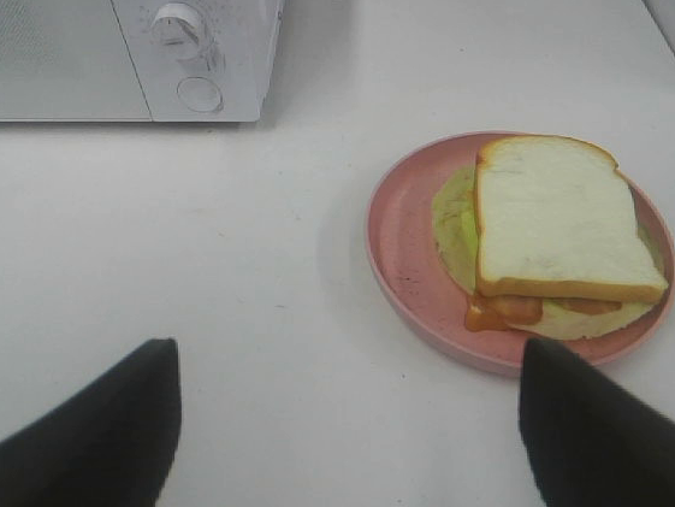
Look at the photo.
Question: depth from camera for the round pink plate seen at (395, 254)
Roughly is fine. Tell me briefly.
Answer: Its depth is about 0.44m.

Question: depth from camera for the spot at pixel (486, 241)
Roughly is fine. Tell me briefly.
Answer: Its depth is about 0.38m.

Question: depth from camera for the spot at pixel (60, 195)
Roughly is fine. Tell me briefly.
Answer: Its depth is about 0.50m.

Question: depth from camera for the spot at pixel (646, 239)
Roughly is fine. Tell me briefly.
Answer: Its depth is about 0.42m.

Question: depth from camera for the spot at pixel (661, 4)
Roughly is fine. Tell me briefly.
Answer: Its depth is about 0.62m.

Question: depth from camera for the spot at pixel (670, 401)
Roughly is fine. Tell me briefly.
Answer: Its depth is about 0.36m.

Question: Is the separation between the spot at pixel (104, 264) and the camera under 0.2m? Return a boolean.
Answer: false

